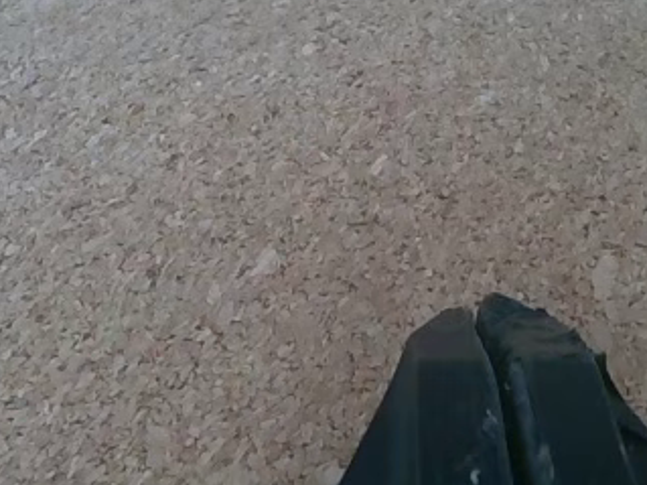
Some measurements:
From where the picture was taken, the surface at x=31, y=181 is about six inches away.
The depth gap between the surface at x=384, y=429 and the farther surface at x=627, y=315 is one inch.
Between the surface at x=465, y=270 and the surface at x=562, y=423, the more distant from the lens is the surface at x=465, y=270.
The camera is separated from the surface at x=258, y=234 by five inches.
The direct distance between the surface at x=402, y=128 and the surface at x=627, y=315 works out to two inches.
The distance of the surface at x=31, y=181 from the surface at x=465, y=270 is about three inches.
Along the camera's viewing axis, the surface at x=402, y=128 is five inches out.
